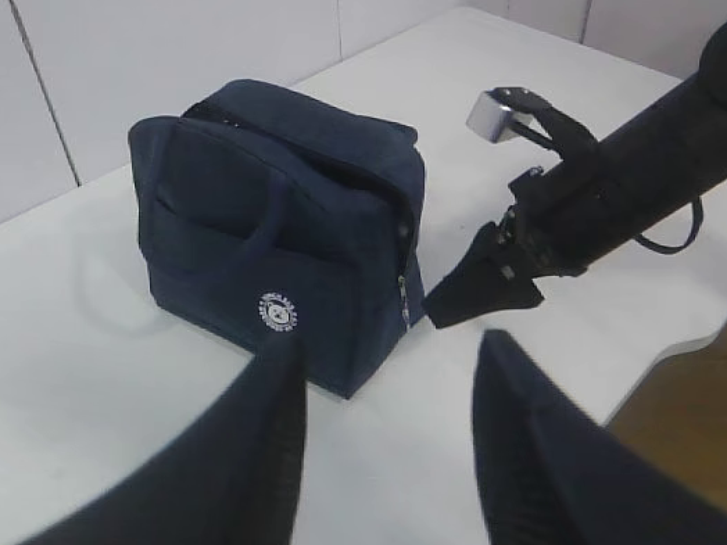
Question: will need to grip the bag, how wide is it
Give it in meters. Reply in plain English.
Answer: The bag: about 0.227 m.

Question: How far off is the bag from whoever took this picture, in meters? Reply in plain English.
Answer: It's roughly 0.450 m from the lens.

